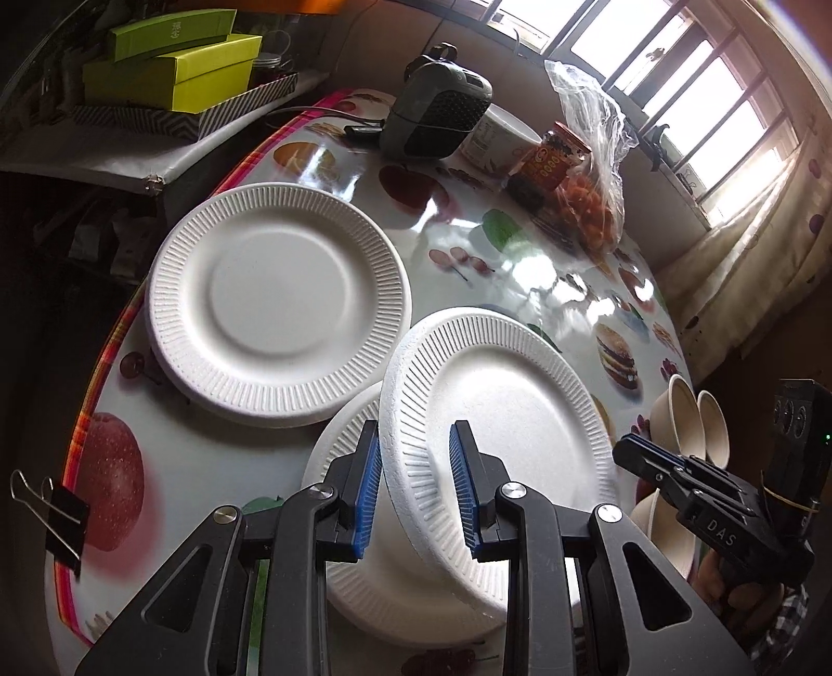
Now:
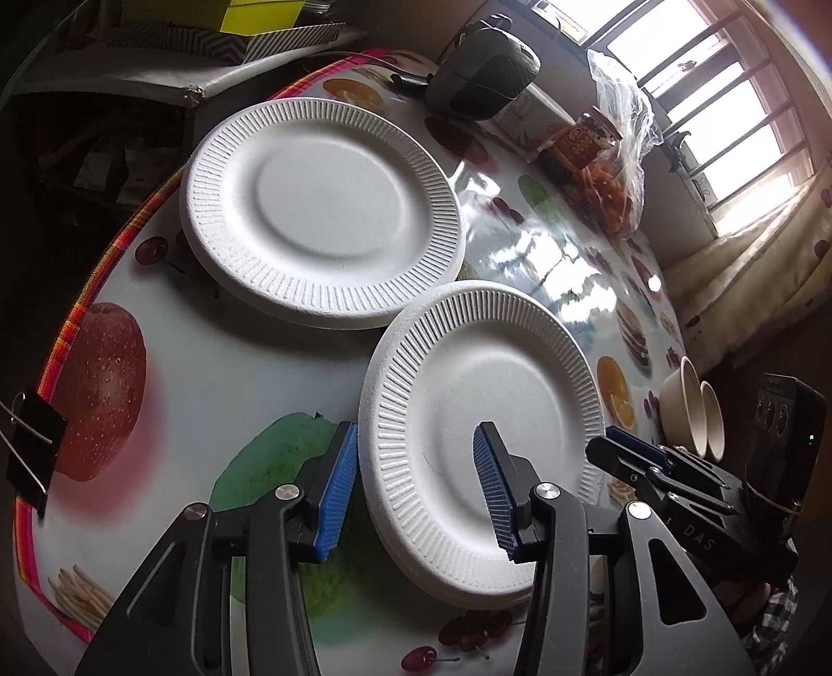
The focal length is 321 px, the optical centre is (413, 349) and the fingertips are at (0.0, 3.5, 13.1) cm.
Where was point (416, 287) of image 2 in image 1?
[362, 371]
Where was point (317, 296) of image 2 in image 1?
[267, 399]
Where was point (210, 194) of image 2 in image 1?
[170, 310]
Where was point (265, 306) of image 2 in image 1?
[225, 413]
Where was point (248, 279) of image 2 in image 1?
[208, 392]
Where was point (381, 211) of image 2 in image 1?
[326, 297]
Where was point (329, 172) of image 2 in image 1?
[274, 265]
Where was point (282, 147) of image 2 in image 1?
[229, 246]
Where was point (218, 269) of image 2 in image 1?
[183, 384]
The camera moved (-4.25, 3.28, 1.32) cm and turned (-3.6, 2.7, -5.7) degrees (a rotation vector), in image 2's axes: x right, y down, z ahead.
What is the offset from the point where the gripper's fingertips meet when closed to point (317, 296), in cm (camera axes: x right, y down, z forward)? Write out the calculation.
Same point in image 1: (267, 399)
Lens distortion: too large to triangulate
Depth by eye ~ 14.0 cm
Right of the camera ~ -4.4 cm
Down from the camera ~ -2.4 cm
Offset = (right, down, depth) - fingertips = (-4.4, -2.4, 14.0) - (0.0, 3.5, 13.1) = (-4.4, -5.9, 0.9) cm
Is that point where the fingertips would close? no
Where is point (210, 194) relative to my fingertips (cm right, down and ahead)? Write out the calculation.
Same point in image 1: (170, 310)
Lens distortion: too large to triangulate
Depth by eye ~ 12.4 cm
Right of the camera ~ -10.3 cm
Down from the camera ~ -7.8 cm
Offset = (right, down, depth) - fingertips = (-10.3, -7.8, 12.4) - (0.0, 3.5, 13.1) = (-10.3, -11.3, -0.7) cm
Is that point where the fingertips would close? no
